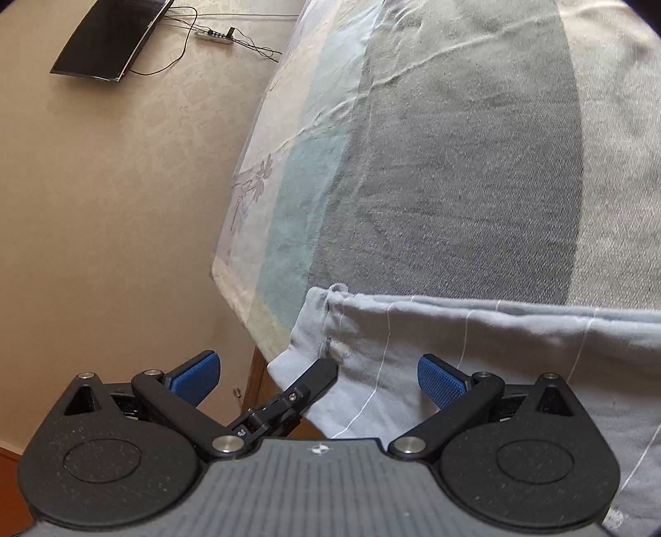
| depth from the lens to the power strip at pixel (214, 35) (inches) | 45 |
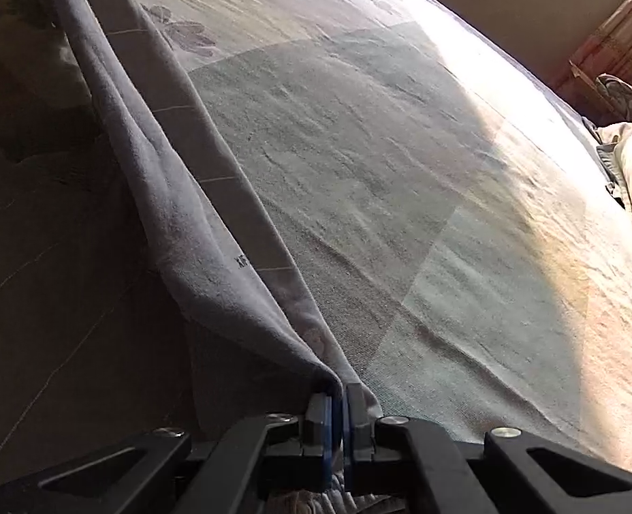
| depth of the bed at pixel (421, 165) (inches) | 19 |
